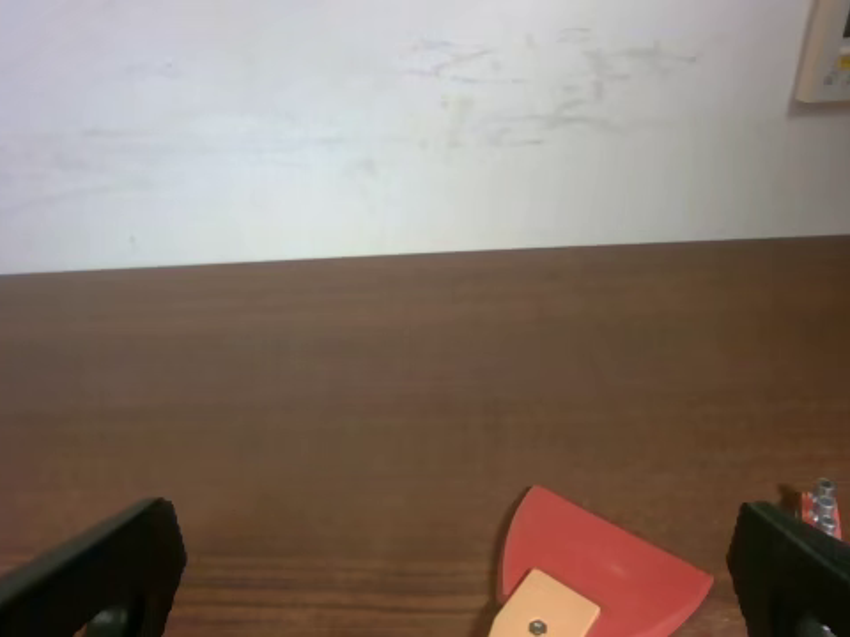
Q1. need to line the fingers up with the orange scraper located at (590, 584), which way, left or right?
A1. My answer: right.

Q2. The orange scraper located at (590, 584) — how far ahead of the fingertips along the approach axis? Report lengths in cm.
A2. Roughly 11.5 cm.

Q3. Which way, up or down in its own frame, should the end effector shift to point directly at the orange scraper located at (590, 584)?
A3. The gripper should go down.

